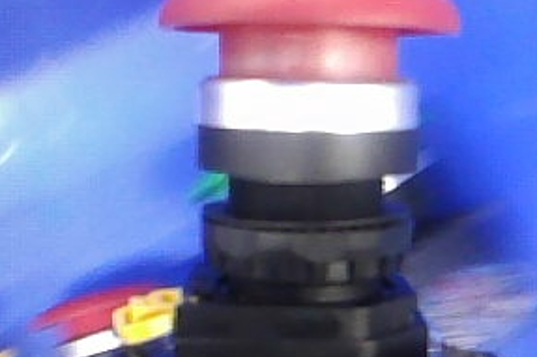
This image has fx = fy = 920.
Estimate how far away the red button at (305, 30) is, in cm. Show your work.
Physical span ≈ 3.2 cm
Opposite edges: (195, 30), (457, 30)
Span in pixels = 457 - 195 = 262 px
Depth = focal length × physical span / span in pixels = 920 × 3.2 / 262 = 11.2 cm
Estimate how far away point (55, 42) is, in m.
0.337
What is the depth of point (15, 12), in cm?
33.8
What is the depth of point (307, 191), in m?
0.110
